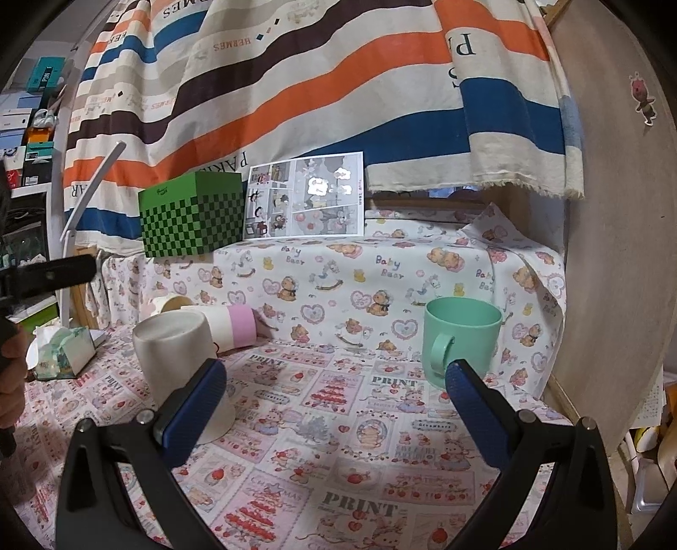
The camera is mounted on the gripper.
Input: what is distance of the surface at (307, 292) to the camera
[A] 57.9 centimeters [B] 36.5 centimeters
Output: [B] 36.5 centimeters
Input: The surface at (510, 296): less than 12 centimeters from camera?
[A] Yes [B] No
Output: [B] No
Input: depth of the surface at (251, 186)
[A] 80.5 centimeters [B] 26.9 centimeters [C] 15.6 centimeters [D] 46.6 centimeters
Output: [D] 46.6 centimeters
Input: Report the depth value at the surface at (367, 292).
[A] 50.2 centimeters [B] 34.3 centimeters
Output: [B] 34.3 centimeters
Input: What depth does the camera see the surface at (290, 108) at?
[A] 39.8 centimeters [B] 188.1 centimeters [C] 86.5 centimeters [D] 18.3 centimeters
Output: [A] 39.8 centimeters
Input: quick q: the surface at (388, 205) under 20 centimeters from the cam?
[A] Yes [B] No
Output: [B] No
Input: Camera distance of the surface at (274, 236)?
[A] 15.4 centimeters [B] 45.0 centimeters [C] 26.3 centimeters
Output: [B] 45.0 centimeters
